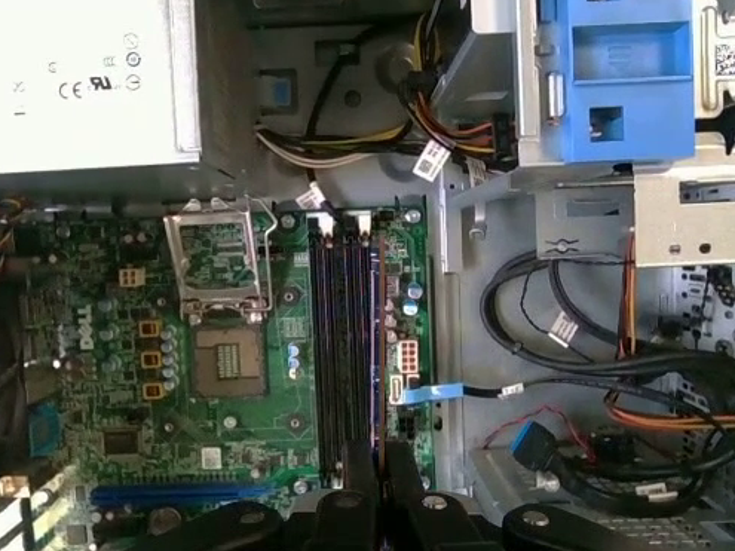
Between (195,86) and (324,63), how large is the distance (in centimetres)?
16.6

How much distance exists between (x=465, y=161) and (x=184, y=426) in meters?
0.222

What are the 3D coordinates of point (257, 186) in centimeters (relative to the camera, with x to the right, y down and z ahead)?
(-6.0, -4.8, 31.5)

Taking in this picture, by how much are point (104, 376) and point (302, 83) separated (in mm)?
209

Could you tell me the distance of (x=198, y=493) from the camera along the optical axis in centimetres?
34.2

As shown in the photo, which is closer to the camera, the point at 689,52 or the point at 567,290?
the point at 689,52

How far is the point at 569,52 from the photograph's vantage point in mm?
185

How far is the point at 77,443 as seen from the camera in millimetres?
341

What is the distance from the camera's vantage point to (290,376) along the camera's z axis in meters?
0.343

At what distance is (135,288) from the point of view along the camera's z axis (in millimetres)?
336

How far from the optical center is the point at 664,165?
7.67 inches

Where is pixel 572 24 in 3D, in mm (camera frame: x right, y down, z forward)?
(63, -77, 184)

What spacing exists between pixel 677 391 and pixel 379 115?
24.3cm

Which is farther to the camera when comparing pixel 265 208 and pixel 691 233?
pixel 265 208

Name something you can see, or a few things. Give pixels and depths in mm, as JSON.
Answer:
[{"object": "motherboard", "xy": [131, 363], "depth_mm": 339}, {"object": "square metal socket", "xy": [220, 265], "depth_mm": 337}]

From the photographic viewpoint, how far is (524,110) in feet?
0.631

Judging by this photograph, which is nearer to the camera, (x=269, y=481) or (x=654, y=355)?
(x=654, y=355)

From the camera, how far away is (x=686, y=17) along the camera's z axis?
0.610ft
